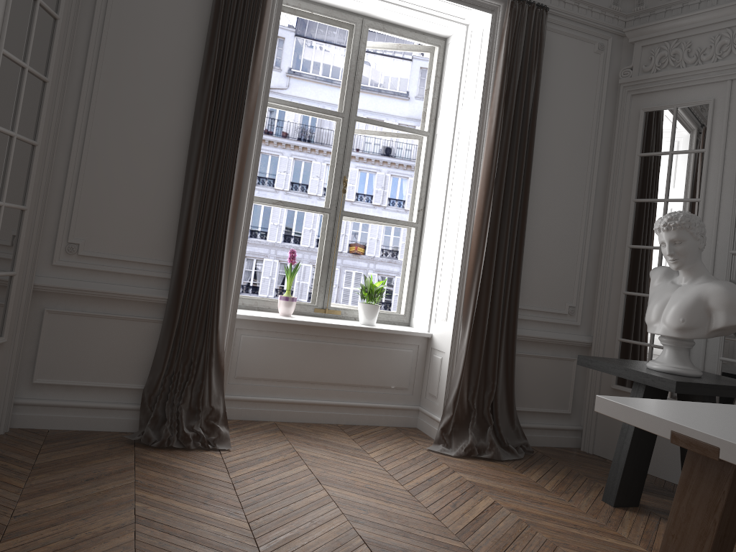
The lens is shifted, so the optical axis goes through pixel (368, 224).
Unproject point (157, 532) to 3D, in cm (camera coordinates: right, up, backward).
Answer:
(-80, -117, -242)

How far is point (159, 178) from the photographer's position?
372 centimetres

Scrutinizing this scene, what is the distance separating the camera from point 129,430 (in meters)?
3.61

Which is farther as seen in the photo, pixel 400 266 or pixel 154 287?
pixel 400 266

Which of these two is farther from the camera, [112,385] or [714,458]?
[112,385]

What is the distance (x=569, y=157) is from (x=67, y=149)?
3.39 metres

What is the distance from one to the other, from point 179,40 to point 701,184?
11.3 feet

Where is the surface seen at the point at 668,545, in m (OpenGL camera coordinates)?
(0.98, -1.05, -2.07)

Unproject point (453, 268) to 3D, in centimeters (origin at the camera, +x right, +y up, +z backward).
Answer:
(60, -31, -449)

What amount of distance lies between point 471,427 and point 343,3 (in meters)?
3.13

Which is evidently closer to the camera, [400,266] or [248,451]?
[248,451]

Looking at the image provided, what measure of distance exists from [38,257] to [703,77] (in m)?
4.30

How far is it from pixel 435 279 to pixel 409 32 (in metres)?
1.95

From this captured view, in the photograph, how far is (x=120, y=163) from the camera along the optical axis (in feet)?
12.0

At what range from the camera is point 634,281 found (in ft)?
14.7

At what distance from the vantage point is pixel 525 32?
4.47 meters

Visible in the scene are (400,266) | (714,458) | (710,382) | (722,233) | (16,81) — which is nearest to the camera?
(714,458)

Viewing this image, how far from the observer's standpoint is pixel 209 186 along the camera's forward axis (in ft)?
12.2

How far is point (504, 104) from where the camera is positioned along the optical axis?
4.37 meters

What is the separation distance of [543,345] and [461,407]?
84 centimetres

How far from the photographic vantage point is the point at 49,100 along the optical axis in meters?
3.33

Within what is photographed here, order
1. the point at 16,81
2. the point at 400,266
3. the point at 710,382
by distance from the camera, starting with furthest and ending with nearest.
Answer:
1. the point at 400,266
2. the point at 710,382
3. the point at 16,81

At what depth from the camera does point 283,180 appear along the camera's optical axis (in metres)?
7.59
